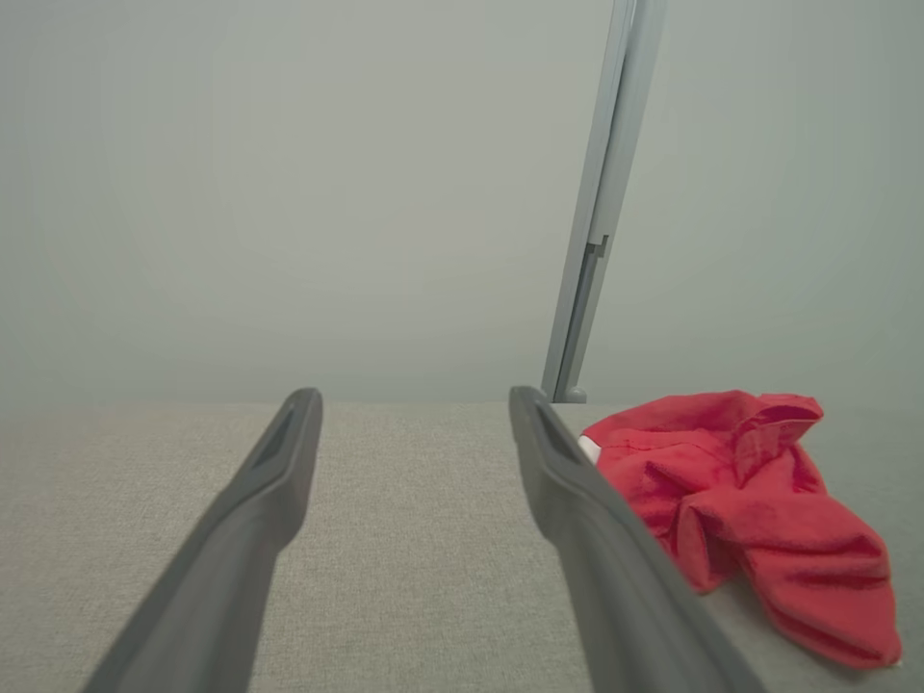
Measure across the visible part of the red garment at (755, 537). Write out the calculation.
Real size ≈ 15.6 cm
Endpoints: (689, 395), (807, 647)
Apparent size = √((807 − 689)² + (647 − 395)²) = 278 px
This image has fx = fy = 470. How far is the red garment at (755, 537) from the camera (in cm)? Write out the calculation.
Distance = focal length × real size / apparent size = 470 × 15.6 / 278 = 26.4 cm
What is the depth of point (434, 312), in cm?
71.1
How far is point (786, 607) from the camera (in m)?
0.226
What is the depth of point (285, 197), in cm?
61.4
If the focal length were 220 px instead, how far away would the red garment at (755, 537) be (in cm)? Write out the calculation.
Distance = focal length × real size / apparent size = 220 × 15.6 / 278 = 12.3 cm
